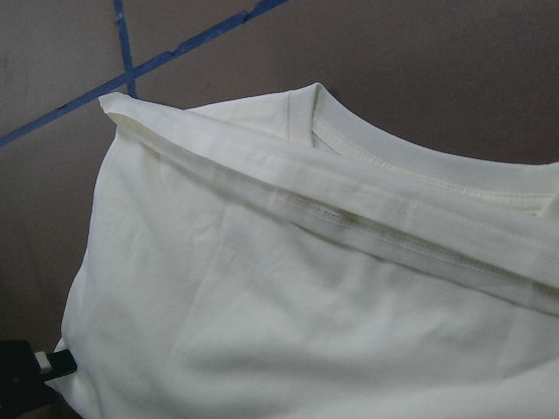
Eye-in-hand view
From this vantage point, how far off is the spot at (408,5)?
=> 12.1 inches
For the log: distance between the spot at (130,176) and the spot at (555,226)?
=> 12.6 inches
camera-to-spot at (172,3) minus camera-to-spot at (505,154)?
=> 4.8 inches
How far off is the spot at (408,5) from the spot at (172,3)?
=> 8.0 inches
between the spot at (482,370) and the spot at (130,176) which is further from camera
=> The spot at (130,176)
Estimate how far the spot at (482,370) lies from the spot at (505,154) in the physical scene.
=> 5.0 inches
